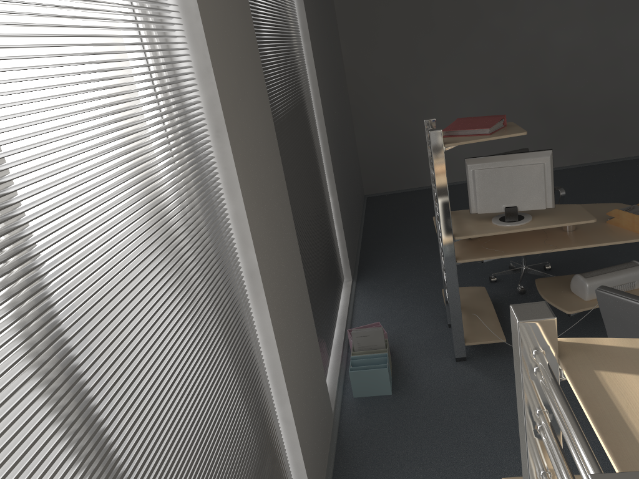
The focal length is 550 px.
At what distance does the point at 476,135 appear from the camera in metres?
3.32

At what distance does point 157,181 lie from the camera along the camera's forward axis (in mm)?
1581

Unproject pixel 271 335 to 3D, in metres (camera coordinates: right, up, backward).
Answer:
(-0.20, -0.40, -2.28)

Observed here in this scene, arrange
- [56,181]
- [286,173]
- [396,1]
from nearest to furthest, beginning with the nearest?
1. [56,181]
2. [286,173]
3. [396,1]

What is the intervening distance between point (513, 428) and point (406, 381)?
773 mm

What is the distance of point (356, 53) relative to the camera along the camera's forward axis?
24.5ft

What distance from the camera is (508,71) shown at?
288 inches

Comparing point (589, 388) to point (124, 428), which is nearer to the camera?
point (589, 388)

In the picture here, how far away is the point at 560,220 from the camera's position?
3.38m

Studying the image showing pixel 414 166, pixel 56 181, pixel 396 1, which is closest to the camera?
pixel 56 181

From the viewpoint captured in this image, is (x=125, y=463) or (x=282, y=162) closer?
(x=125, y=463)

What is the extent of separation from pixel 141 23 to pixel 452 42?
21.0 feet

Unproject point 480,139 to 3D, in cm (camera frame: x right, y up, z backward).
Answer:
(93, 58, -321)

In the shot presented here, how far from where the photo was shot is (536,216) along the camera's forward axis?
3.53 meters

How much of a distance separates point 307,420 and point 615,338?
1.82m

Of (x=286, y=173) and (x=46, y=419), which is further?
(x=286, y=173)

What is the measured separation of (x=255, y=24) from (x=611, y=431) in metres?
2.68

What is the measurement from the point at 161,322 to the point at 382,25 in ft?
22.0

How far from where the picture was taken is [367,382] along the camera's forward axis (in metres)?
3.50

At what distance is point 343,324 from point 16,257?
3573 millimetres

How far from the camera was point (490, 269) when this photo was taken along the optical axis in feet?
16.4

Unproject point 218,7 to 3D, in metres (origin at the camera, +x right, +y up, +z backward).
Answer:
(-0.38, 0.88, -2.11)

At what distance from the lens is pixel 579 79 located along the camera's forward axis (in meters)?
7.26
